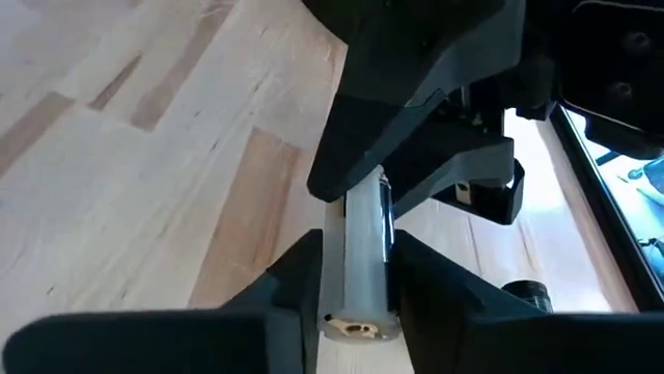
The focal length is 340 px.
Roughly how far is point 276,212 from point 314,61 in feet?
0.465

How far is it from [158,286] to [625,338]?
133 mm

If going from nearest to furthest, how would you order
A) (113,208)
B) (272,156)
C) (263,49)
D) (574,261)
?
(113,208), (272,156), (263,49), (574,261)

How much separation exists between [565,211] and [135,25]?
416 millimetres

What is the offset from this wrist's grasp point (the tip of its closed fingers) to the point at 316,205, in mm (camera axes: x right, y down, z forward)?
(-18, -9, 79)

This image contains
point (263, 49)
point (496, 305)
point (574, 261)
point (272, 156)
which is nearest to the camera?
point (496, 305)

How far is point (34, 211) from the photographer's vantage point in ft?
0.385

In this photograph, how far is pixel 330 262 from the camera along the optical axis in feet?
0.294

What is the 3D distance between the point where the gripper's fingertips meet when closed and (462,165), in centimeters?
4.5

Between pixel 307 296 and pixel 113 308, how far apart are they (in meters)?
0.085

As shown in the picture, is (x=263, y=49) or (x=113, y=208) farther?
(x=263, y=49)

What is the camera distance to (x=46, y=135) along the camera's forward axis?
0.436ft

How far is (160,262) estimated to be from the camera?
0.427 feet

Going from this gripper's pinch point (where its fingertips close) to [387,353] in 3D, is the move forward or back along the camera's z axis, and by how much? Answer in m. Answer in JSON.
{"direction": "forward", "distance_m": 0.054}

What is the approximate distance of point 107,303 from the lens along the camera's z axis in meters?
0.114

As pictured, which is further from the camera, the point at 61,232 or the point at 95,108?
the point at 95,108

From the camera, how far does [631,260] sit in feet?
1.140

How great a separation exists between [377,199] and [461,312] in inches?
1.73

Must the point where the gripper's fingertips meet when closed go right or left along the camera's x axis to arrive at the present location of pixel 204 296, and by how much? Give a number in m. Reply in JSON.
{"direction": "left", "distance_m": 0.060}

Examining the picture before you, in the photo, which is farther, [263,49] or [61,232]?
[263,49]

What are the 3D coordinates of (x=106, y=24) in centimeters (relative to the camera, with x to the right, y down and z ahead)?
(-11.8, -8.6, 17.6)

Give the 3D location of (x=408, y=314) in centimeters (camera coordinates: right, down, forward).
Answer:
(1.9, 3.2, 8.5)

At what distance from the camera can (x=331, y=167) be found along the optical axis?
95mm

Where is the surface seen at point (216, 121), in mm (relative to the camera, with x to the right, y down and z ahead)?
(-62, -36, 182)

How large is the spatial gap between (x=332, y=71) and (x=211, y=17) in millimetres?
94

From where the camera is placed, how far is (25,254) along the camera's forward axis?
0.361 feet

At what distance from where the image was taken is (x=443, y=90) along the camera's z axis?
0.096m
